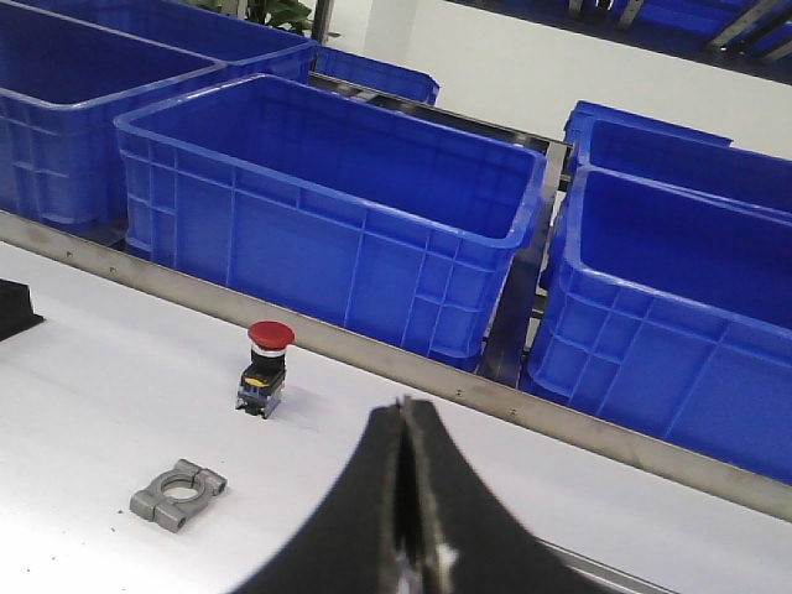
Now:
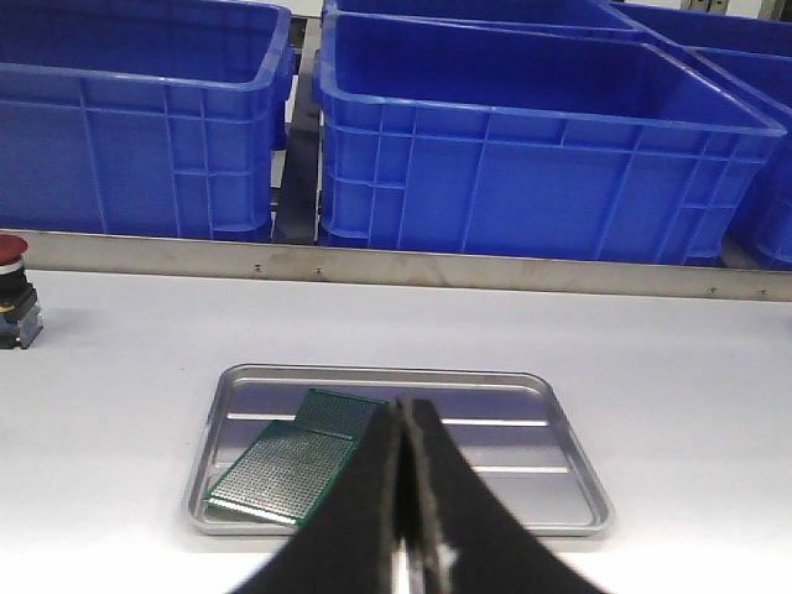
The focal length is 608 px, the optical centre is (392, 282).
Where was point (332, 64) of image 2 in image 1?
[578, 231]
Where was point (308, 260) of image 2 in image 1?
[507, 399]
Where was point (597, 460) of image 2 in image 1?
out of view
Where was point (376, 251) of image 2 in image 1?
[575, 412]
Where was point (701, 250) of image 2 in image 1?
out of view
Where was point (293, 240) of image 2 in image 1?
[498, 378]
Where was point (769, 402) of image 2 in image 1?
out of view
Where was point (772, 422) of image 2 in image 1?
out of view
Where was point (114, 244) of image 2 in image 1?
[347, 338]
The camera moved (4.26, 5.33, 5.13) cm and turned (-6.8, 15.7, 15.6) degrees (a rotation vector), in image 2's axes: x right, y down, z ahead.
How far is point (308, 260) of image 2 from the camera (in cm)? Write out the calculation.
In image 1: (507, 399)
Lens distortion: small
With the camera's turn undone = (507, 399) rotated by (6.8, -15.7, -15.6) degrees = (357, 313)
Parallax in y = 313 - 260 = 53 px
Pixels from centre = 313 - 282 = 31 px
Depth = (focal length · move down - pixels from centre · move ahead) / parallax = (608 · 5.33 - 31 · 5.13) / 53 = (3240.64 - 159.03) / 53 = 3081.61 / 53 = 58.1 cm
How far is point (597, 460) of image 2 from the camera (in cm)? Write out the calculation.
In image 1: out of view, so can't triangulate
Depth ≈ 39.7 cm
